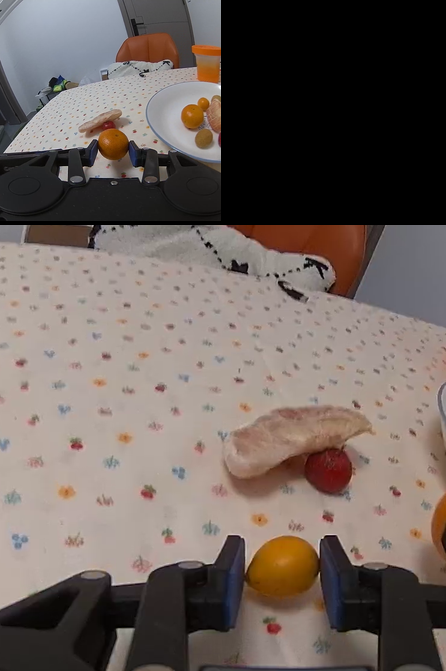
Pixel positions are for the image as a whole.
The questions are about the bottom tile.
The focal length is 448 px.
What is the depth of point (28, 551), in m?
0.145
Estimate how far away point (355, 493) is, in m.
0.238
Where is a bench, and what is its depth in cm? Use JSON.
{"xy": [50, 398], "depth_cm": 21.4}
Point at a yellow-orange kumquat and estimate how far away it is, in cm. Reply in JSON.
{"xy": [281, 572], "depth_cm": 14.6}
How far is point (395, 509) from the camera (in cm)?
23.9
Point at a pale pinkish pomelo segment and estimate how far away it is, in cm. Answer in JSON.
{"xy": [290, 439], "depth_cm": 21.8}
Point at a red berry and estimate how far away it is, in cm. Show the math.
Position in the image: (328, 470)
Edge pixels: (304, 471), (352, 471)
Span in pixels = 352 − 304 = 48 px
Actual span ≈ 2.5 cm
Distance from the camera = focal length × actual span ÷ span in pixels = 448 × 2.5 ÷ 48 = 23.3 cm
